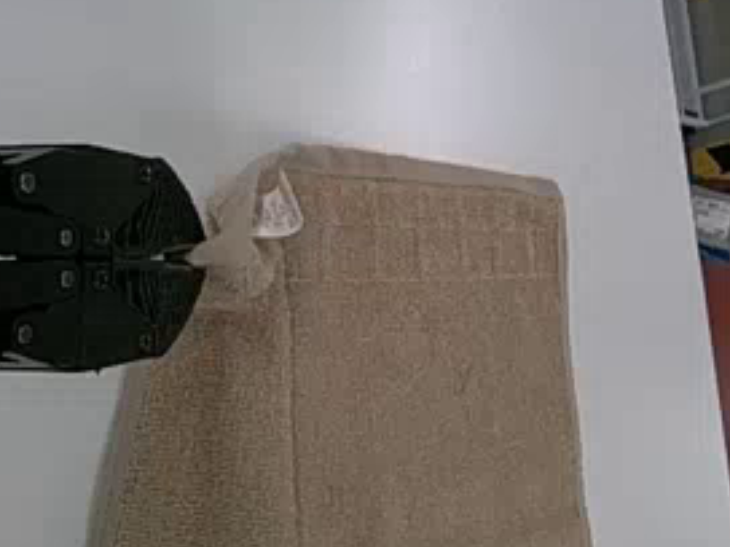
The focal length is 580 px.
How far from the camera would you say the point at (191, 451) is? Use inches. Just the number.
10.1
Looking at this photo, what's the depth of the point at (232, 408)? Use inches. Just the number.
10.5
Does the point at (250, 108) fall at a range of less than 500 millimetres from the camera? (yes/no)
Yes
